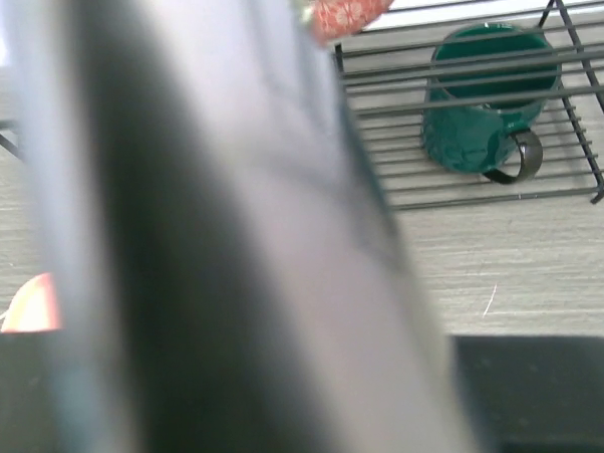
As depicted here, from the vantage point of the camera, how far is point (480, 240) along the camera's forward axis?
0.333 metres

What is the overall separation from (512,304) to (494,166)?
0.113 meters

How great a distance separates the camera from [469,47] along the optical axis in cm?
30.3

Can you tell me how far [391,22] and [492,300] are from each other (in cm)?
32.6

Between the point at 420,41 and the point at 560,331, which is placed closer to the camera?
the point at 560,331

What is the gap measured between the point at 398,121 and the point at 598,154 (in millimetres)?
180

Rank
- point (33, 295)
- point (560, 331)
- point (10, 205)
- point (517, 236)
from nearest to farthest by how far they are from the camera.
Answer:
point (560, 331) → point (517, 236) → point (33, 295) → point (10, 205)

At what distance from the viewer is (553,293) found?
0.308 meters

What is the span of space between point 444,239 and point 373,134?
0.125 metres

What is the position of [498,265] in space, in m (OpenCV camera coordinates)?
(0.162, 0.032, 0.323)

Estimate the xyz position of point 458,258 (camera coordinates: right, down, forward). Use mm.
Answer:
(131, 27, 329)

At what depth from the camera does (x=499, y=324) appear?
0.995 ft

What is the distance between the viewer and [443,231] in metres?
0.341

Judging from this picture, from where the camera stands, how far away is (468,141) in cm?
30.7

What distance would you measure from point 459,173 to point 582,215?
4.20 inches

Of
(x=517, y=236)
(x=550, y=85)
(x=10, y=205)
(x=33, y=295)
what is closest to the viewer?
(x=550, y=85)

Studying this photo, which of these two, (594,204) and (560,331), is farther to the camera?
(594,204)

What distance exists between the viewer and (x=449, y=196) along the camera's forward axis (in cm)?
35.2

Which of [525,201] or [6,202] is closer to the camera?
[525,201]

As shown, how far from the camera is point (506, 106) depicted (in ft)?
0.911

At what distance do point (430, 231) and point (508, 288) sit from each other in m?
0.076

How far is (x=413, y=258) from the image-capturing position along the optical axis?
13.10 inches

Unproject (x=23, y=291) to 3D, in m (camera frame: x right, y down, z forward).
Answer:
(-0.260, 0.061, 0.361)
